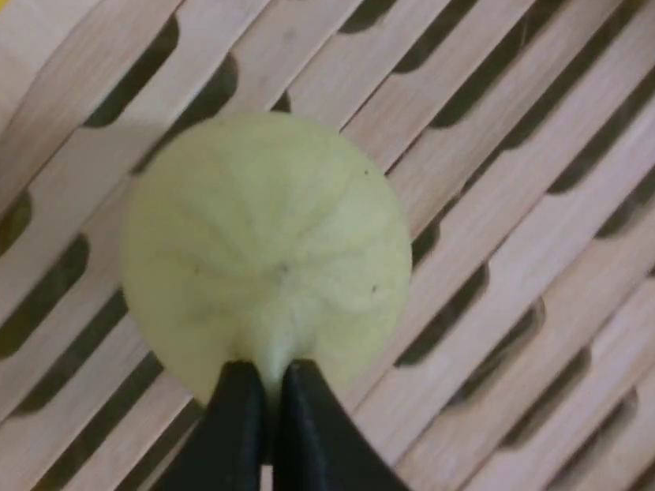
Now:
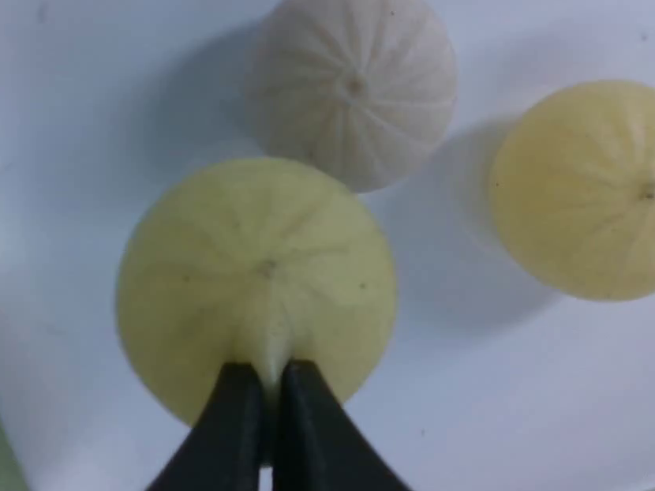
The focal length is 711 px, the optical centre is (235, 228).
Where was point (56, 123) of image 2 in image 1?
out of view
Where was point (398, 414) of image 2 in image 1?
out of view
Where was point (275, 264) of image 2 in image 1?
moved
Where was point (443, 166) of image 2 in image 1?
out of view
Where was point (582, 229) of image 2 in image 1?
out of view
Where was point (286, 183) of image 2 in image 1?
moved
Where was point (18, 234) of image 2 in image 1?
out of view
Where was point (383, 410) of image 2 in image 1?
out of view
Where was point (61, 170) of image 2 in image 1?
out of view
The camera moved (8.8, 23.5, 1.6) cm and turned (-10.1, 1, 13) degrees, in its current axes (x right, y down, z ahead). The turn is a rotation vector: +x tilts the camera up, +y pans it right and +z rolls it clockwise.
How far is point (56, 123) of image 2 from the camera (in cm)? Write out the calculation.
Same point in image 1: out of view, so can't triangulate
Estimated depth ≈ 19.2 cm
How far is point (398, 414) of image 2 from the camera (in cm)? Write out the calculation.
Same point in image 1: out of view, so can't triangulate
Estimated depth ≈ 20.1 cm
